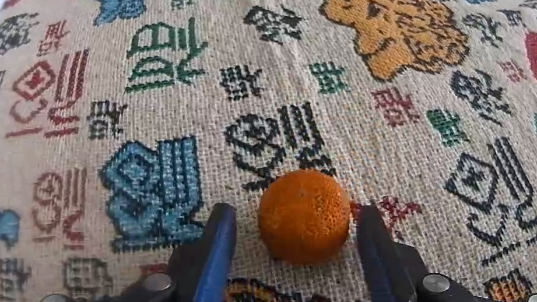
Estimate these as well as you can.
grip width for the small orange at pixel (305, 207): 1.1 inches.
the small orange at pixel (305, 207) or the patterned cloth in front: The small orange.
